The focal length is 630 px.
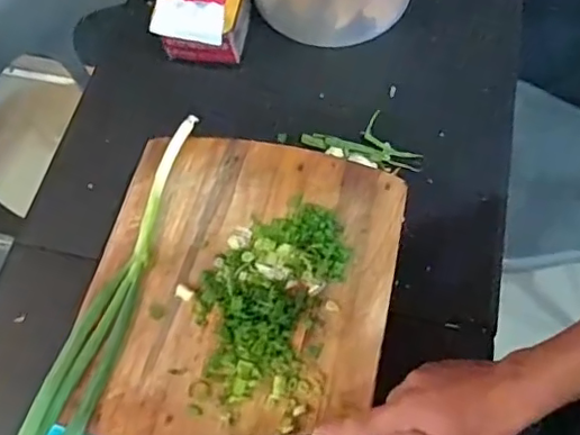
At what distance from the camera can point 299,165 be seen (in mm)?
658

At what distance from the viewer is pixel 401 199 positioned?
0.63m

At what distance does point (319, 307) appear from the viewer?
60.3 centimetres

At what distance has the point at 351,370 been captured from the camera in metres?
0.58

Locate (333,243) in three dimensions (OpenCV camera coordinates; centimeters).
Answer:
(4.4, 2.3, 61.4)

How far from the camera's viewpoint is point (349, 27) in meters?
0.87

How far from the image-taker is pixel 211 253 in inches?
25.06

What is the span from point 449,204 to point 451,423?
0.35 m

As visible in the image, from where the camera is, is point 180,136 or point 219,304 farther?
point 180,136

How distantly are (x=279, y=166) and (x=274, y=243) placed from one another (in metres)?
0.09

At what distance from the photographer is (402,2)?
33.16 inches

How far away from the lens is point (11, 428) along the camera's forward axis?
0.81 m

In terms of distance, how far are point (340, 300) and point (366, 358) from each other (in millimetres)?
57

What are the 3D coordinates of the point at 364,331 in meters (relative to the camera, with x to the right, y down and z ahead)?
(0.072, 0.104, 0.598)

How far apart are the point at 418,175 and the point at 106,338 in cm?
41.3

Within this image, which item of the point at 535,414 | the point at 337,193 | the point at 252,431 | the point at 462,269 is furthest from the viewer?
the point at 462,269

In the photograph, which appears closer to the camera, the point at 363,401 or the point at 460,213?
the point at 363,401

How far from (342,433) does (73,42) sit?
0.88 metres

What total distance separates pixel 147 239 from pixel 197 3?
0.35 metres

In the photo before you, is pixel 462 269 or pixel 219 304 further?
pixel 462 269

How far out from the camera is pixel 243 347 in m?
0.59

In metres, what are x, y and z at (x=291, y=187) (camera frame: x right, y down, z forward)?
(0.004, -0.033, 0.652)

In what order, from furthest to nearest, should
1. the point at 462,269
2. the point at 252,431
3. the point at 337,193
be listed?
1. the point at 462,269
2. the point at 337,193
3. the point at 252,431
